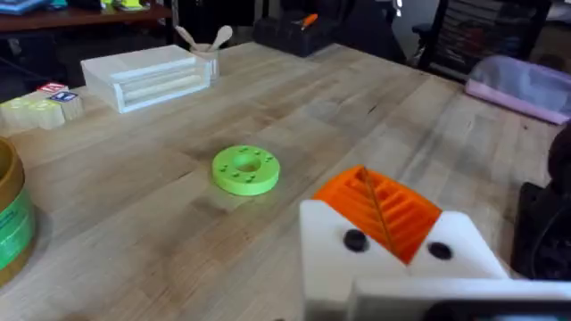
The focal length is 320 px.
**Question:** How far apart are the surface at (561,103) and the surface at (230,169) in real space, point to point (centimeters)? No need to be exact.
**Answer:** approx 73cm

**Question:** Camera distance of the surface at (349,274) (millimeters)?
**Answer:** About 99mm.

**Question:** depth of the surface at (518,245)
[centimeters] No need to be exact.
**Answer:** Looks like 39cm.

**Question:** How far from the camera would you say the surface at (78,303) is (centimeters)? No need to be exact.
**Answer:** 28cm.

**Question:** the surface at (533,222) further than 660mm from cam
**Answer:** No.

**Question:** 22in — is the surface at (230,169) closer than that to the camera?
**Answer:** Yes.

